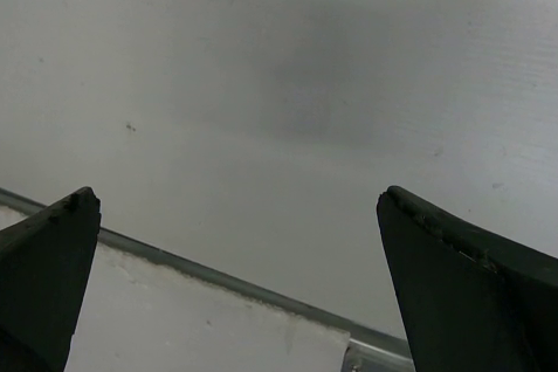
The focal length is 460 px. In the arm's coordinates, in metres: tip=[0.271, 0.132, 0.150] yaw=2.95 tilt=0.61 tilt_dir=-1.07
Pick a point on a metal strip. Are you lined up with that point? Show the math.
Metal strip: pixel (373, 344)
Spot straight below the gripper: (345, 72)
Gap right in the picture ≈ 0.037 m
Gap up in the picture ≈ -0.214 m
Picture right, in the arm's axes = (cos(yaw), sin(yaw)) = (cos(2.95), sin(2.95)) = (-0.982, 0.190)
Picture up, in the arm's axes = (-sin(yaw), cos(yaw)) = (-0.190, -0.982)
Move = gap right * picture right + gap up * picture up = 0.037 * (-0.982, 0.190) + (-0.214) * (-0.190, -0.982) = (0.004, 0.217) m
Target = tip + move = (0.271, 0.132) + (0.004, 0.217) = (0.275, 0.349) m
Length of the move = sqrt(0.004^2 + 0.217^2) = 0.217 m
Lined up (within 0.02 m)? 0.217 >= 0.02, so no
